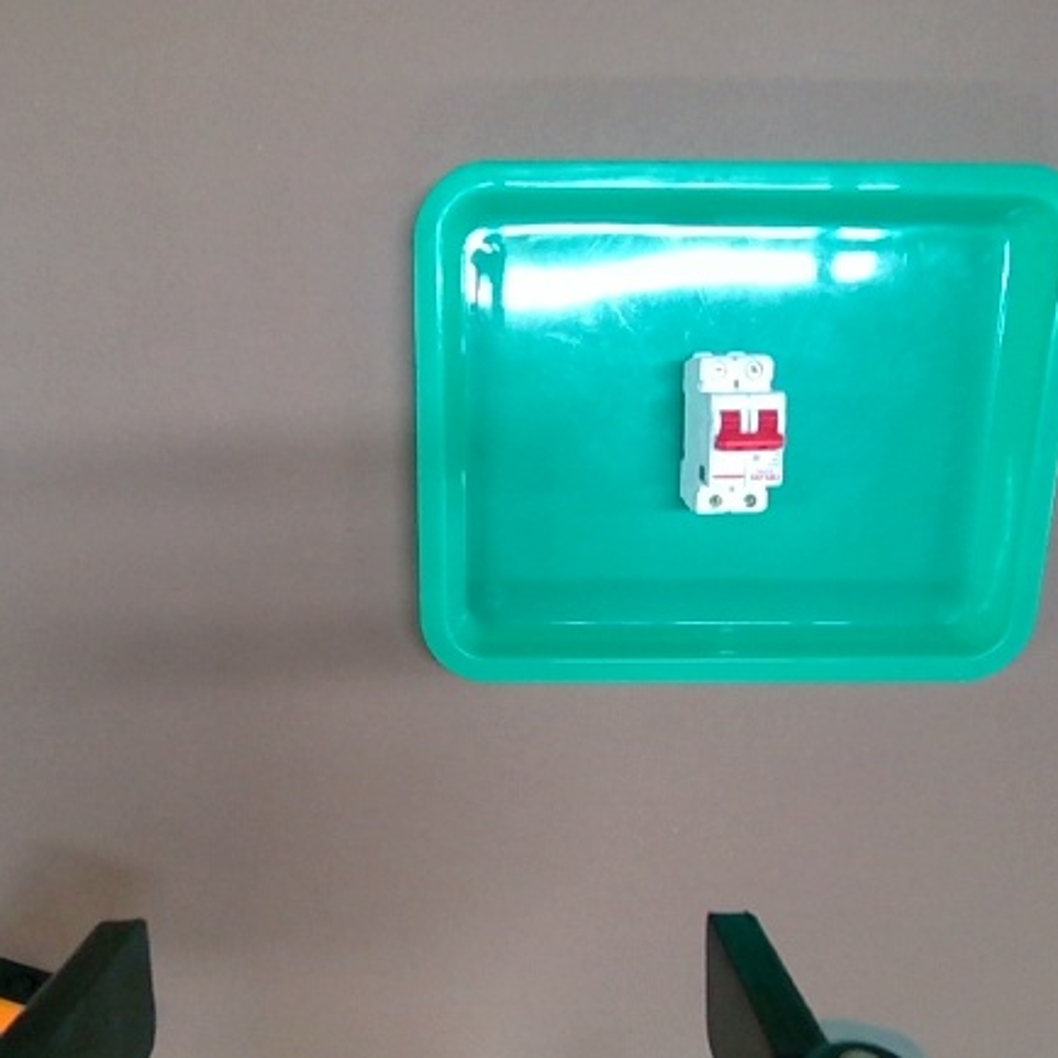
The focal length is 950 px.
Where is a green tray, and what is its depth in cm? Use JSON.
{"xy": [486, 613], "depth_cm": 53.1}
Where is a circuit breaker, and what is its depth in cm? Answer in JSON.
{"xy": [732, 437], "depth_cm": 44.3}
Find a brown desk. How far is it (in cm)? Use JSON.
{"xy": [193, 293], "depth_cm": 49.1}
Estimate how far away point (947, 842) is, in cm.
56.8
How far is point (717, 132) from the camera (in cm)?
47.3
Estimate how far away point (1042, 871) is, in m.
0.572
